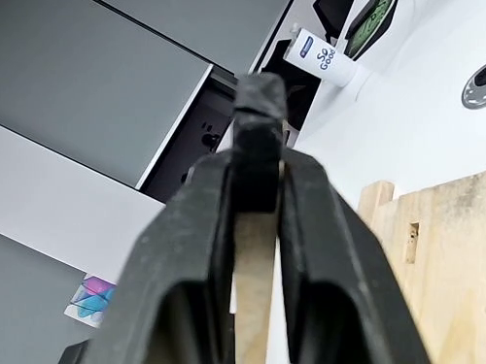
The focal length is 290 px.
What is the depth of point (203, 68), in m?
2.234
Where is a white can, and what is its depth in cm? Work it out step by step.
Location: (309, 53)
Edges: (291, 42), (351, 78)
Apparent size = √((351 − 291)² + (78 − 42)²) = 70 px
Physical size ≈ 16.9 cm
Depth = focal length × physical size / apparent size = 290 × 16.9 / 70 = 70.0 cm
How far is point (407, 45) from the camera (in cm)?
52.1
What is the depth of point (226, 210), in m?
0.070
